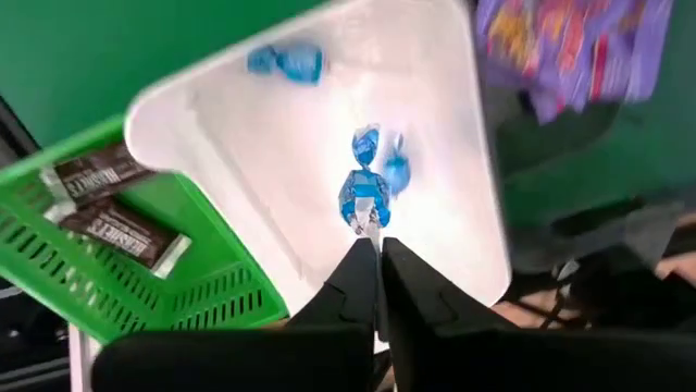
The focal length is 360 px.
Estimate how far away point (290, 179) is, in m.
0.238
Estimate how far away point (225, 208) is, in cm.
19.0
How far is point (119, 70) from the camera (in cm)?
19.1
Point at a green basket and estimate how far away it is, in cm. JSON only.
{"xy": [215, 294], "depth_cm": 25.9}
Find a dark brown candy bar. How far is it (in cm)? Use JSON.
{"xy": [104, 221], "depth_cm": 21.7}
